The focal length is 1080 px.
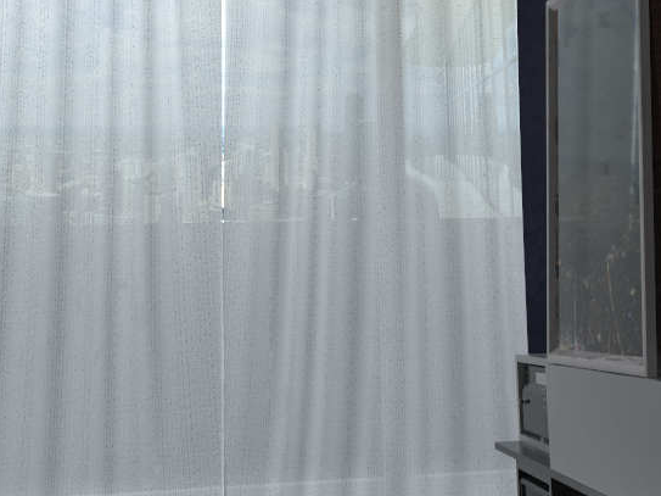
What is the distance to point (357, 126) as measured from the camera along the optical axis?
320 cm

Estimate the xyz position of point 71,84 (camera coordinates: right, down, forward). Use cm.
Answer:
(-74, -47, 313)

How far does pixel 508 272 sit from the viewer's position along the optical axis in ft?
10.8

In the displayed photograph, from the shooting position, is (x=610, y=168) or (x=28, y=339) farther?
(x=28, y=339)

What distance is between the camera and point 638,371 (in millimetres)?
1566

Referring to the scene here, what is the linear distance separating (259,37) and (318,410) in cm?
112

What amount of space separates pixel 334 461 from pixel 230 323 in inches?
19.2

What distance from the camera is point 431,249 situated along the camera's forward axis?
3.26 meters

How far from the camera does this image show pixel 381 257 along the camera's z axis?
3.24 m

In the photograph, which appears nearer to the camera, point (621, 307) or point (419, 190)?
point (621, 307)

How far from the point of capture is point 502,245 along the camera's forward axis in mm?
3280

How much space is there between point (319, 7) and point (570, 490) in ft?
5.74

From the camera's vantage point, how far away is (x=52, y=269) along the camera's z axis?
3107 mm

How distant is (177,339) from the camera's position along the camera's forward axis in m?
3.17

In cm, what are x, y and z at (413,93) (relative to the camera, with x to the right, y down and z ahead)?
(25, -48, 330)

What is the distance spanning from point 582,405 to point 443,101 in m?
1.57

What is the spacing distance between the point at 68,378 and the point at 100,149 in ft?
2.12

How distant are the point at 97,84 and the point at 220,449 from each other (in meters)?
1.11

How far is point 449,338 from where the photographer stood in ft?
10.5

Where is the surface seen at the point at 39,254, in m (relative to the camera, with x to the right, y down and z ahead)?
(-0.82, 0.01, 3.17)

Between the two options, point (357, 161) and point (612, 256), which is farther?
point (357, 161)
